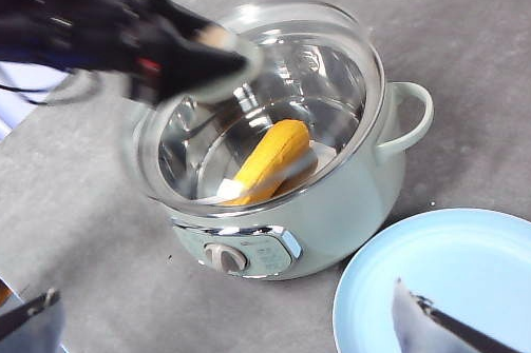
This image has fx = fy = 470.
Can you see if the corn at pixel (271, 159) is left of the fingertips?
no
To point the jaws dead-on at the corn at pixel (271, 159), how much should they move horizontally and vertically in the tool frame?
right by 3.9 centimeters, down by 4.8 centimeters
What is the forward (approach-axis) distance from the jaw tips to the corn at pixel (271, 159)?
33.4 centimeters
